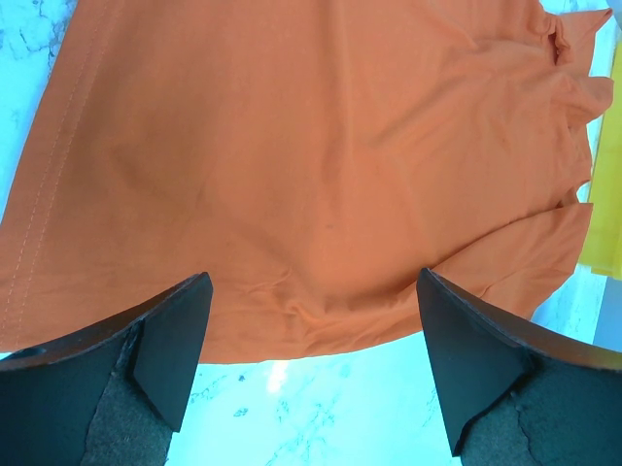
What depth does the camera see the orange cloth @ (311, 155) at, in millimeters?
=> about 268 millimeters
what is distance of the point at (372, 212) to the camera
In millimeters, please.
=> about 308 millimeters
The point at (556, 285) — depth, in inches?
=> about 18.8 inches
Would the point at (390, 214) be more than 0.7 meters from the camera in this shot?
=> no
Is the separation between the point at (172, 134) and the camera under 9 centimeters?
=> no
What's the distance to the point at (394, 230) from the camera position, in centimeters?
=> about 32.4 centimeters
